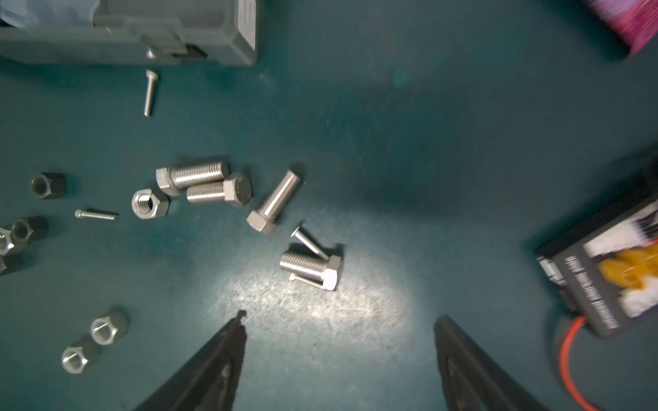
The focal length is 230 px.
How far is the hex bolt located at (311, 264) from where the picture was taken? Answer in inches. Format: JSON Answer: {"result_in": 7.4}
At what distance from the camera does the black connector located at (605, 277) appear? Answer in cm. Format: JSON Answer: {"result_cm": 16.2}
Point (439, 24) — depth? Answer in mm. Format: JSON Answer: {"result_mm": 184}
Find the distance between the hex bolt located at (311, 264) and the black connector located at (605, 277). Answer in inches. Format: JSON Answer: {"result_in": 8.3}
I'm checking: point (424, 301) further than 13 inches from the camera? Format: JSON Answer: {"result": false}
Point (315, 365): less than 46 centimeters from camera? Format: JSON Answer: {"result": true}
